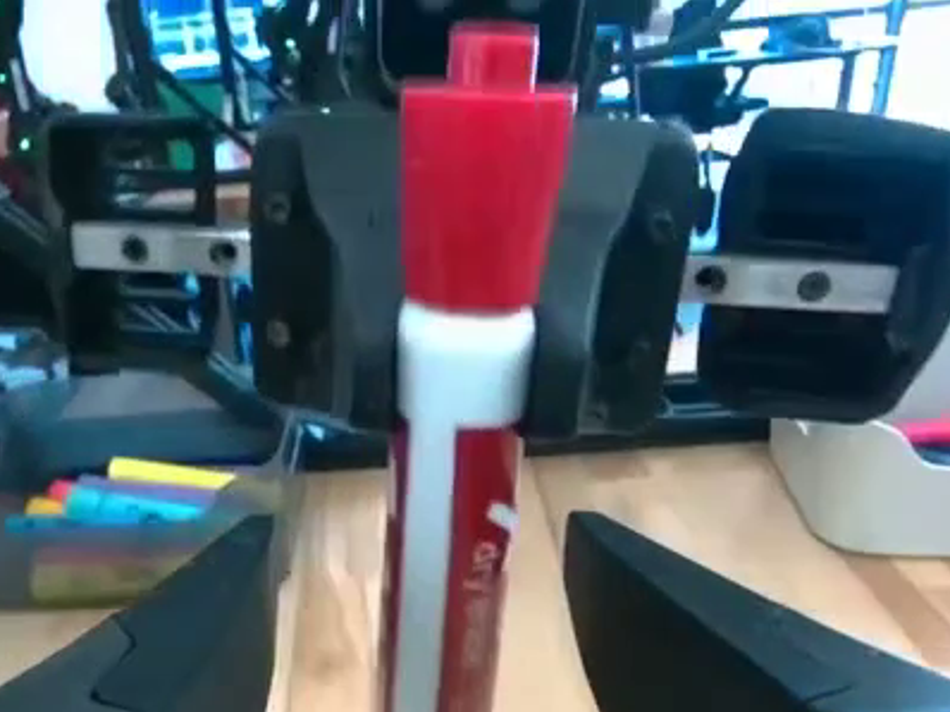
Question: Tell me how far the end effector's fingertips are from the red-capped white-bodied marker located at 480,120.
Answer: approximately 2.2in

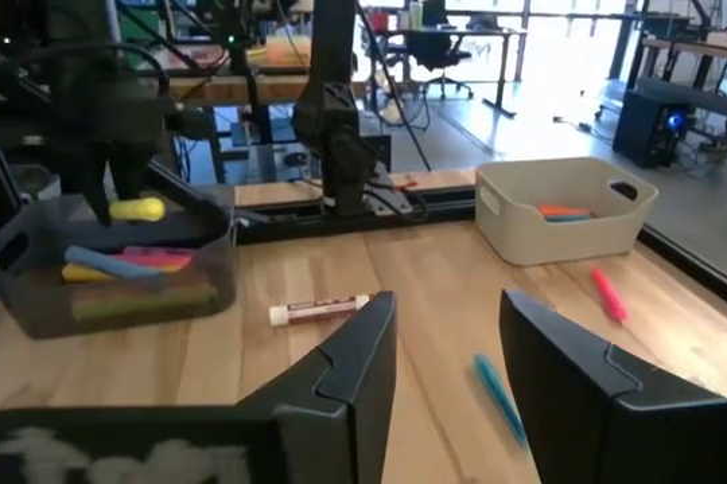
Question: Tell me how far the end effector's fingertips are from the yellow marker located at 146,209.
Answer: approximately 15.5in

